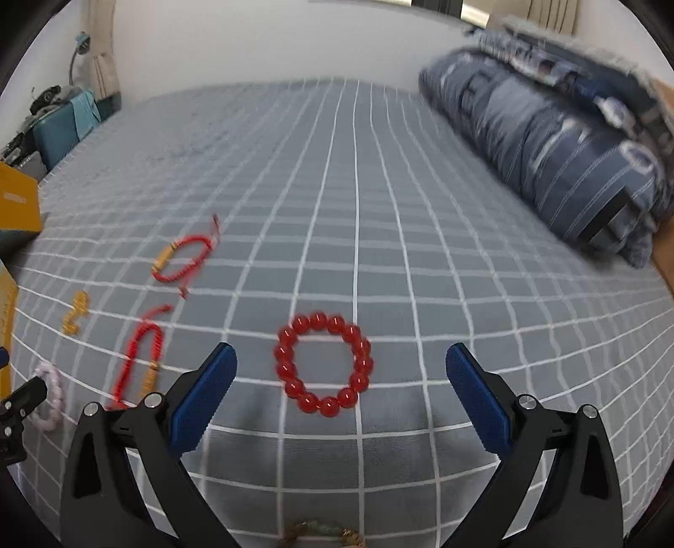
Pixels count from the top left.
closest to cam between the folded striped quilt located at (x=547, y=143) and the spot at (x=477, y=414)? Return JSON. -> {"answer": "spot at (x=477, y=414)"}
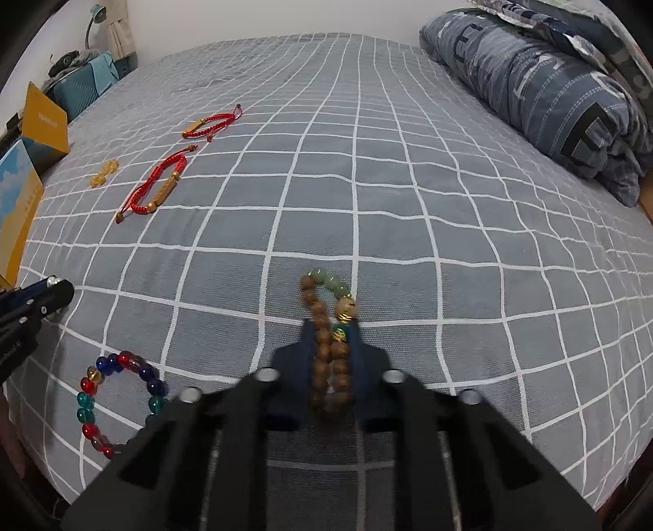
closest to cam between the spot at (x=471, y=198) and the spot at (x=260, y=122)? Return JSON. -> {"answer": "spot at (x=471, y=198)"}
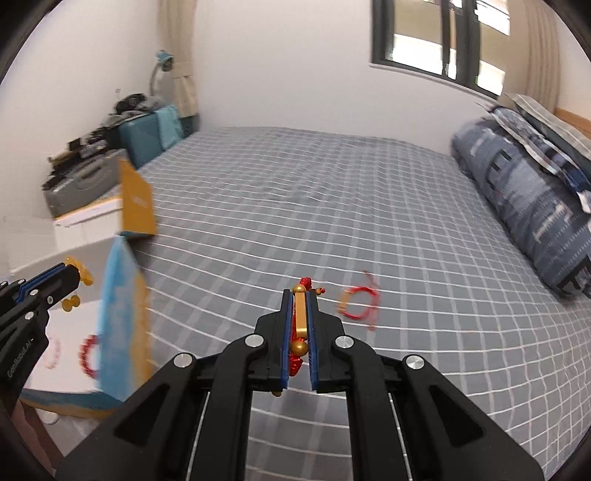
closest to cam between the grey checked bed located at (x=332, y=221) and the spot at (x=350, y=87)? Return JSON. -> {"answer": "grey checked bed located at (x=332, y=221)"}
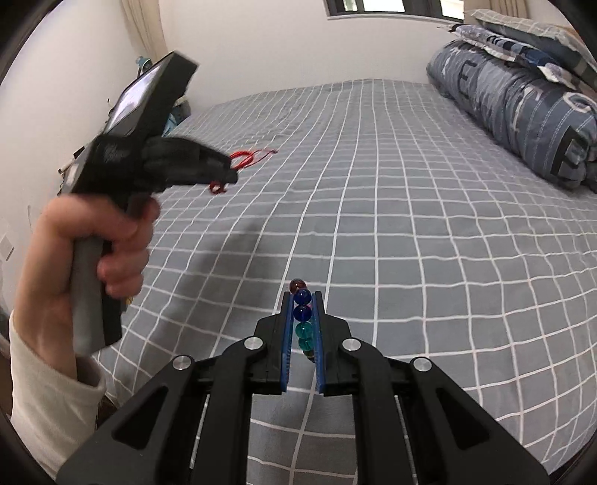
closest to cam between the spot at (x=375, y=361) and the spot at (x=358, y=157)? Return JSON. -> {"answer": "spot at (x=375, y=361)"}
